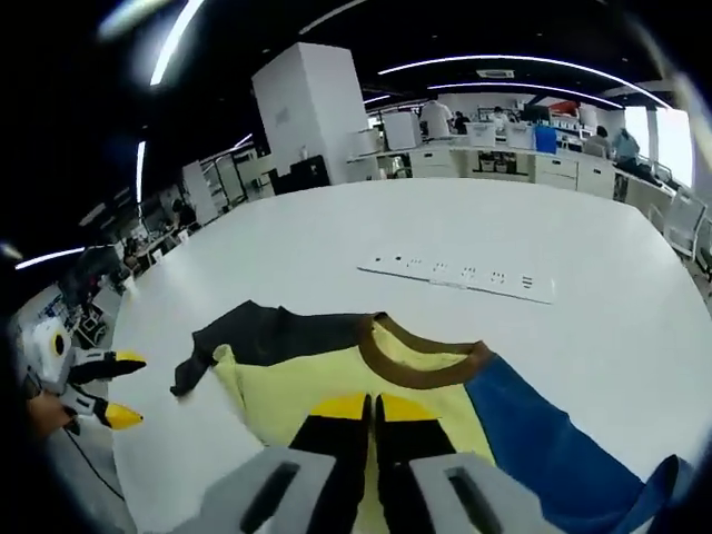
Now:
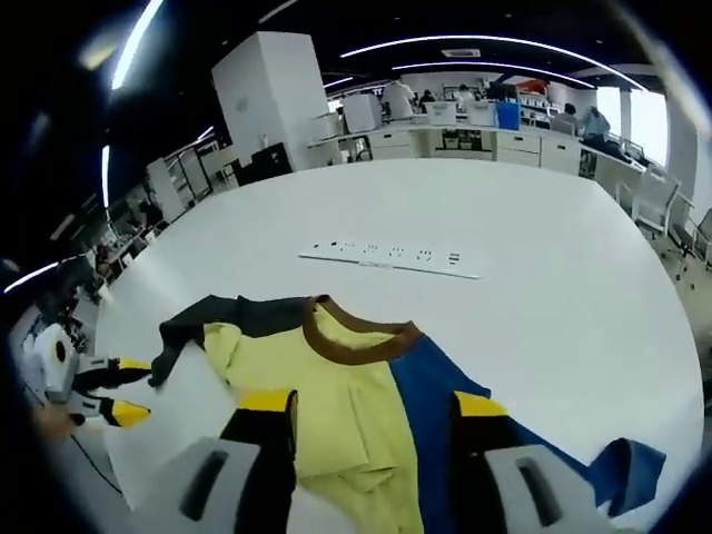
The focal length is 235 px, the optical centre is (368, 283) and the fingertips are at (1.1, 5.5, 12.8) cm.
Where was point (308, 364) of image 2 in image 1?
[367, 386]
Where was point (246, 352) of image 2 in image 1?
[288, 370]
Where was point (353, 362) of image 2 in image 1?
[422, 385]
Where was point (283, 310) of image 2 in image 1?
[334, 327]
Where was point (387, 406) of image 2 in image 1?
[464, 432]
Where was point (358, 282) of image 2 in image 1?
[424, 301]
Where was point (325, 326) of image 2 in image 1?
[386, 346]
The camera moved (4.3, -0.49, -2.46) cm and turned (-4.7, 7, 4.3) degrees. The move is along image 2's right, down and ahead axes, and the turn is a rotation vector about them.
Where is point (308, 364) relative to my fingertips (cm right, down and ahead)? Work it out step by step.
Same point in image 1: (367, 386)
Lens distortion: too large to triangulate
Depth ≈ 22.1 cm
Right of the camera ≈ -6.0 cm
Down from the camera ≈ 8.1 cm
Offset = (right, down, depth) - fingertips = (-6.0, 8.1, 22.1) - (1.1, 5.5, 12.8) = (-7.1, 2.6, 9.3) cm
Between the fingers? no
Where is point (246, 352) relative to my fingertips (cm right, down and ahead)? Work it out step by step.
Same point in image 1: (288, 370)
Lens distortion: too large to triangulate
Depth ≈ 23.9 cm
Right of the camera ≈ -14.2 cm
Down from the camera ≈ 7.9 cm
Offset = (right, down, depth) - fingertips = (-14.2, 7.9, 23.9) - (1.1, 5.5, 12.8) = (-15.3, 2.4, 11.1) cm
Between the fingers? no
